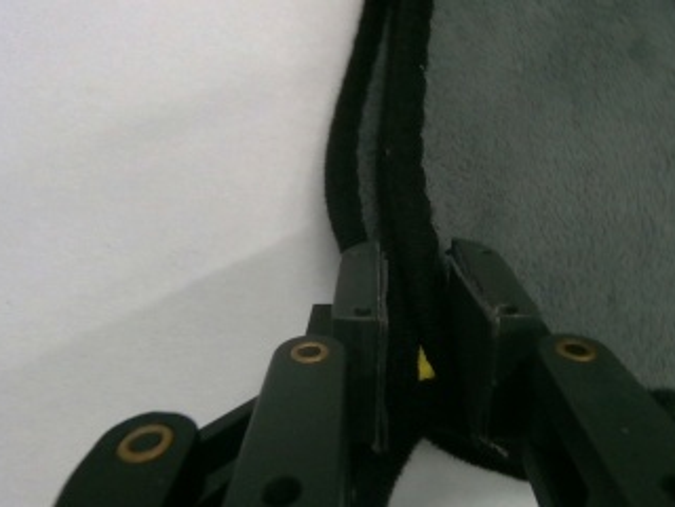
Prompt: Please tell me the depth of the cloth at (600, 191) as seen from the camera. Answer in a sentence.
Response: I'd say 145 millimeters.

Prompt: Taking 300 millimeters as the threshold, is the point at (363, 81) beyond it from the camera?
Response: No

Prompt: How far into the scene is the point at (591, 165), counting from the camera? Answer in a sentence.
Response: That's 151 millimeters.

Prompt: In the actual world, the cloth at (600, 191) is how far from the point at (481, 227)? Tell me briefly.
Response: Around 51 millimeters, point to point.

